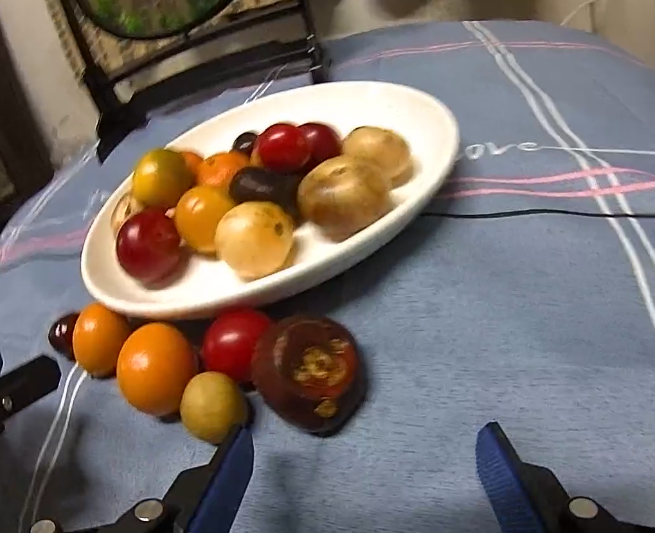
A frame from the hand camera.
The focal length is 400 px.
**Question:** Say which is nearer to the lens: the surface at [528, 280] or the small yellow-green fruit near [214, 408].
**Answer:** That's the small yellow-green fruit near [214, 408].

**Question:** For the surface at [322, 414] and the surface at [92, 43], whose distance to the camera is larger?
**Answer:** The surface at [92, 43] is further away.

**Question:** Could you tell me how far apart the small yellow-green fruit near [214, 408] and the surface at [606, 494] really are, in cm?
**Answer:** Close to 13.8 cm.

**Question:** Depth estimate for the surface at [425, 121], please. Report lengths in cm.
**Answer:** I'd say 24.3 cm.

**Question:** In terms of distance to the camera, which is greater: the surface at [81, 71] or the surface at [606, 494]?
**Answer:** That's the surface at [81, 71].

